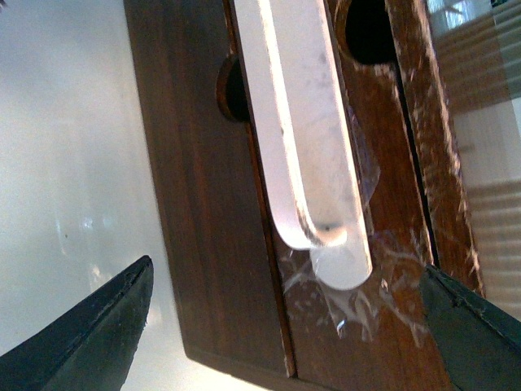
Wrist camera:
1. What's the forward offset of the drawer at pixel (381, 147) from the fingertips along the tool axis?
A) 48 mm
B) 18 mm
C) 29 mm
A
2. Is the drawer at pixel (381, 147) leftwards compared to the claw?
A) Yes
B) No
B
